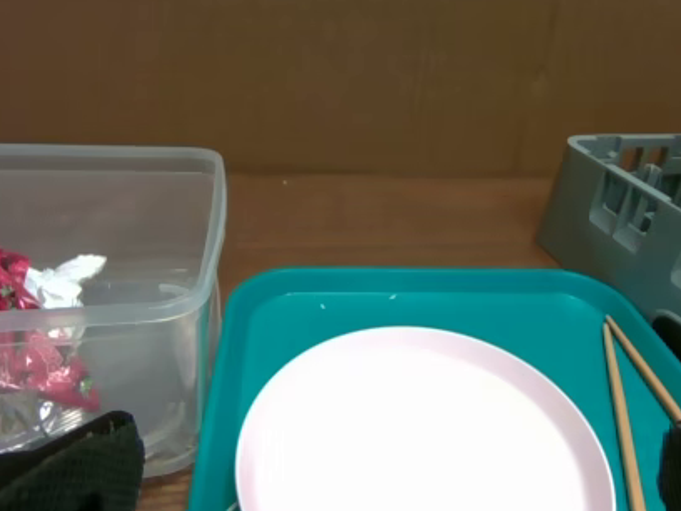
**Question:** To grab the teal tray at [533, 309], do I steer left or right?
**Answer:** Looks like right.

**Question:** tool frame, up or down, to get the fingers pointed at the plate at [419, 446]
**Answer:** To aim directly at the plate at [419, 446], the end effector must shift, in its own frame, down.

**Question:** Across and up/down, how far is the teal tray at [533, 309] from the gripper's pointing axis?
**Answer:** The gripper should go 10.0 cm right and 15.5 cm down.

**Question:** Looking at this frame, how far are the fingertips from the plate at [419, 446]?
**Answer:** Around 21.0 cm to the plate at [419, 446].

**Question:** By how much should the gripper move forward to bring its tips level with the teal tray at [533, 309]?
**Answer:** Roughly 28.9 cm.

